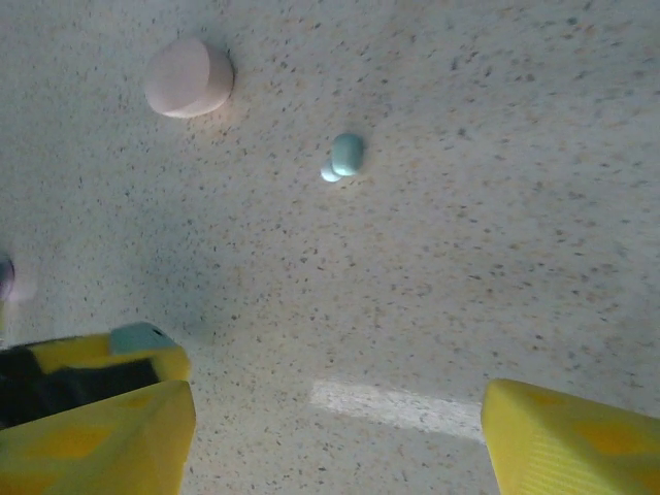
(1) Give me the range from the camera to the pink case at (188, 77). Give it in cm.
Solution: roughly 23.6 centimetres
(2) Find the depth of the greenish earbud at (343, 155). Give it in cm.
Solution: roughly 20.6 centimetres
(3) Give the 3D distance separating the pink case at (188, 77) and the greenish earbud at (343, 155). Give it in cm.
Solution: roughly 11.0 centimetres
